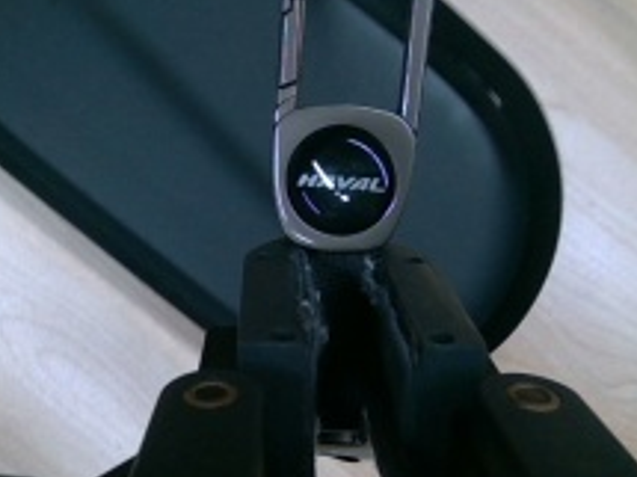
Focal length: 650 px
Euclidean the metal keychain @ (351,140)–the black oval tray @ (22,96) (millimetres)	219
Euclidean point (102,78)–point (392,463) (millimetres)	232
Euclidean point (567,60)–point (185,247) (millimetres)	182
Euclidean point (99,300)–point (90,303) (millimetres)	4
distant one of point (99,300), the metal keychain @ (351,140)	point (99,300)
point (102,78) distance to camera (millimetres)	268
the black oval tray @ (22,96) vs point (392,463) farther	black oval tray @ (22,96)
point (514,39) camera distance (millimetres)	286
